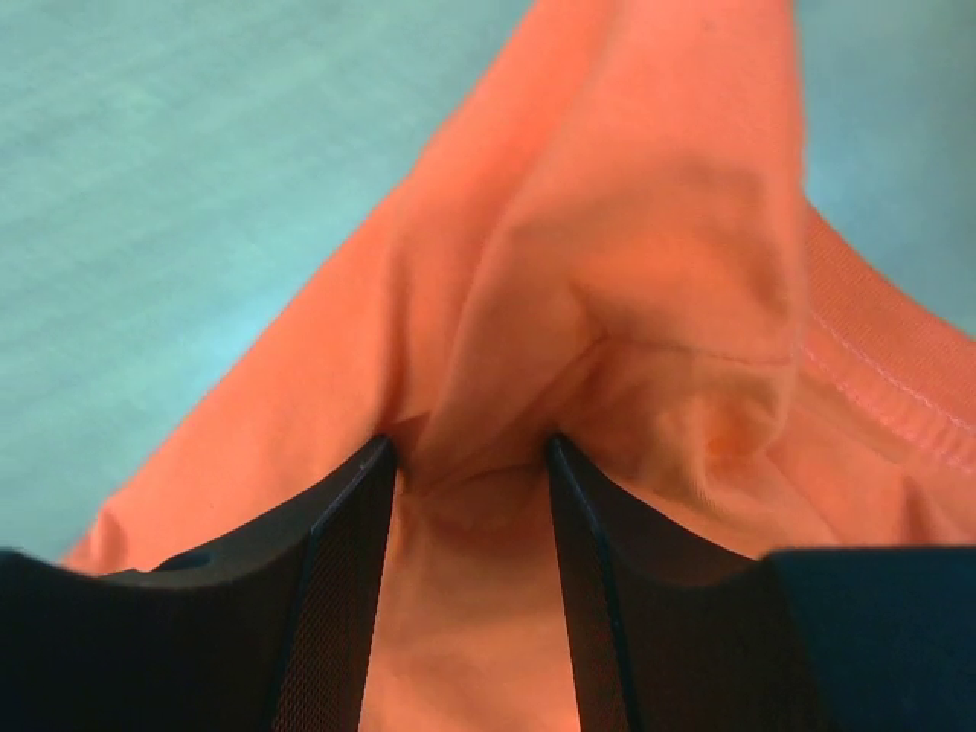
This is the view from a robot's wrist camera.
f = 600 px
> Which vertical edge of the frame is not the closest one to the orange t-shirt at (656, 229), left or right?
left
> To move the stitched hem at (885, 382) off the picture by the shortest route, should it be slid left or right?
right
